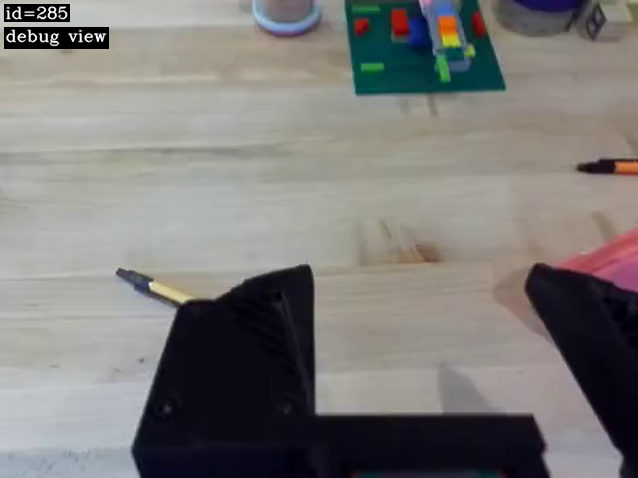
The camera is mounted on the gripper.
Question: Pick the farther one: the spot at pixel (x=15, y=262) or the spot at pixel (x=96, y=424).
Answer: the spot at pixel (x=15, y=262)

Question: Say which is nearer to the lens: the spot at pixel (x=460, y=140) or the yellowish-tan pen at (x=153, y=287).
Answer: the yellowish-tan pen at (x=153, y=287)

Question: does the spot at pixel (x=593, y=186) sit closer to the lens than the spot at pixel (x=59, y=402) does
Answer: no

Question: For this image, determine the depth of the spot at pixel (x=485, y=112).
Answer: about 19.8 inches

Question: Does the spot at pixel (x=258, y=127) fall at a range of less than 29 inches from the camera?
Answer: yes

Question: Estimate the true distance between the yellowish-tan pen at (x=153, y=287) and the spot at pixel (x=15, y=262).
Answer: about 5.0 inches

